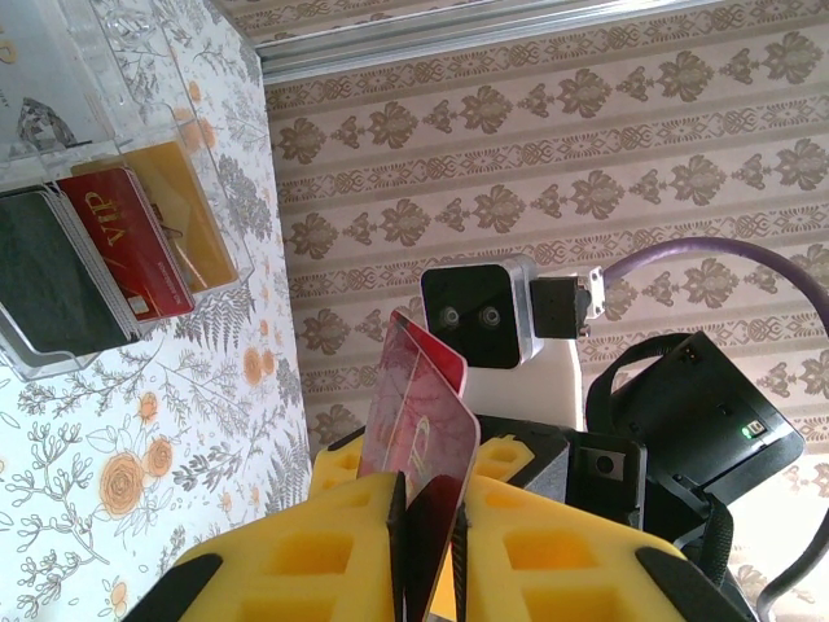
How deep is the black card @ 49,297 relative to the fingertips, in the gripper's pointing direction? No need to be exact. roughly 0.16 m
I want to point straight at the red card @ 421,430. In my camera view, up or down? up
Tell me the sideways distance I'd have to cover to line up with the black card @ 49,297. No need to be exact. 0.19 m to the left
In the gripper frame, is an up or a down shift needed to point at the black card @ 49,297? down
